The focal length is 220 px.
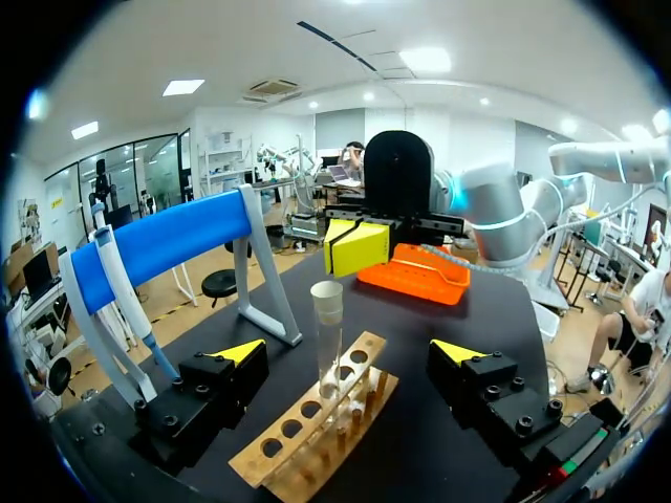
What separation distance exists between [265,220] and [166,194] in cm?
307.6

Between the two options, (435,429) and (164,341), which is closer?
(435,429)

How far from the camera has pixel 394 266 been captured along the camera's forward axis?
49.9 centimetres

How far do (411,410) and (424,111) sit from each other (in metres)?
5.42

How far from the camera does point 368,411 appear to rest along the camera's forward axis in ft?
0.76

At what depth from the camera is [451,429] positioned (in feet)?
0.71

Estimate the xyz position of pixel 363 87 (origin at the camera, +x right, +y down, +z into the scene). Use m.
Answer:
(0.322, -3.183, 3.140)

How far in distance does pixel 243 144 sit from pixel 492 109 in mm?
5455

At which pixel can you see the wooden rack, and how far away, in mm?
(316, 424), 170 mm

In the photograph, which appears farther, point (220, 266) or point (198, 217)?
point (220, 266)

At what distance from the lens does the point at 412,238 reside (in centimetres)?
19.1

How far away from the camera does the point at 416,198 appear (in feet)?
0.63

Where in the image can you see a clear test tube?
(326, 332)

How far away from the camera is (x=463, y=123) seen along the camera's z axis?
372.7cm

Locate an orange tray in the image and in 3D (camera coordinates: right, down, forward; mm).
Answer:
(414,278), at (156, 38, 486)

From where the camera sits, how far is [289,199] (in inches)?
210.41

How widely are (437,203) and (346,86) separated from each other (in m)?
4.26

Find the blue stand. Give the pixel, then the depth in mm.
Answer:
(168, 240), 200 mm

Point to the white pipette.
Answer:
(126, 304)

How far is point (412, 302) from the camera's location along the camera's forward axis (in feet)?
1.61

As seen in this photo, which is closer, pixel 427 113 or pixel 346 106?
pixel 427 113

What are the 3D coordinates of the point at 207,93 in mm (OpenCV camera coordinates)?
(-2458, -2984, 2504)
